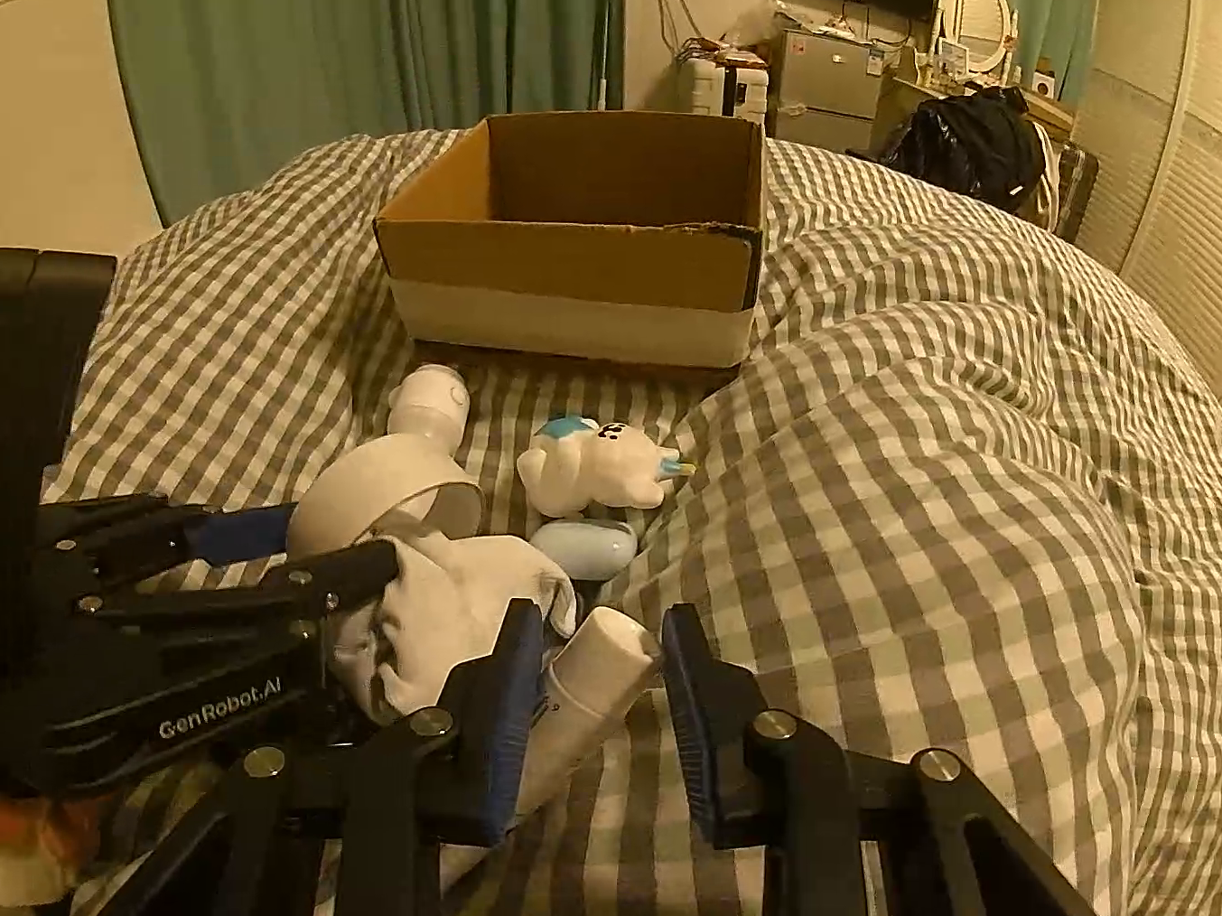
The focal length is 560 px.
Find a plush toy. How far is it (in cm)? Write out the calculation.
Pixel: (574, 464)
Opposite edges: (517, 470), (677, 455)
Span in the image = √((677 - 517)² + (470 - 455)²) = 161 px
Real span ≈ 7.6 cm
Depth = focal length × real span / span in the image = 560 × 7.6 / 161 = 26.4 cm
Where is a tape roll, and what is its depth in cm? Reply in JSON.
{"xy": [399, 472], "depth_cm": 18.3}
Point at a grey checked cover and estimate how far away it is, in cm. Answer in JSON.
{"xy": [971, 513], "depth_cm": 14.6}
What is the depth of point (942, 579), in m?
0.129
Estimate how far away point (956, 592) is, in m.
0.124
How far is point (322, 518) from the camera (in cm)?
17.5
